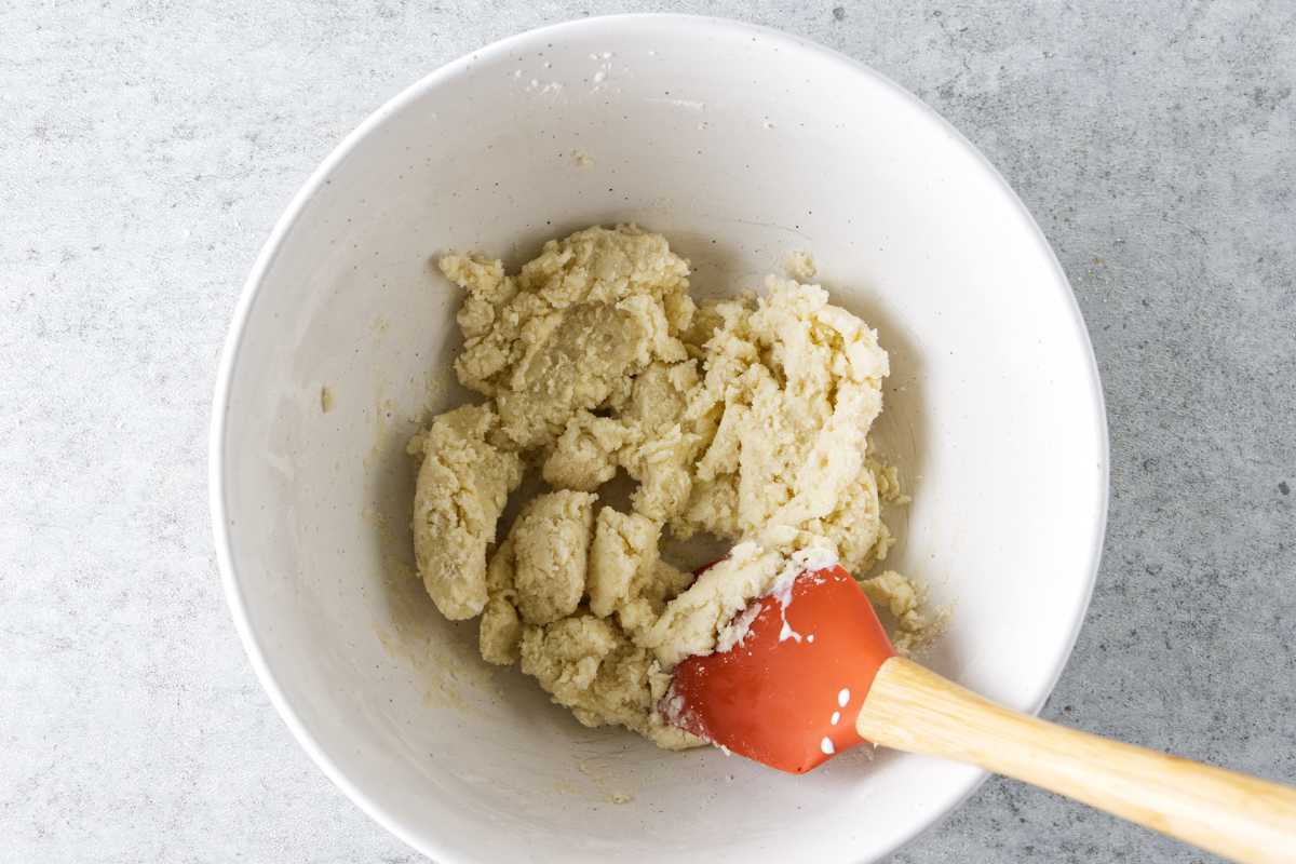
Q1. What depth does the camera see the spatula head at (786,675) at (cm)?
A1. about 41.9 cm

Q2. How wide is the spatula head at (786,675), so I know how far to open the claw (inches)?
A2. about 2.1 in

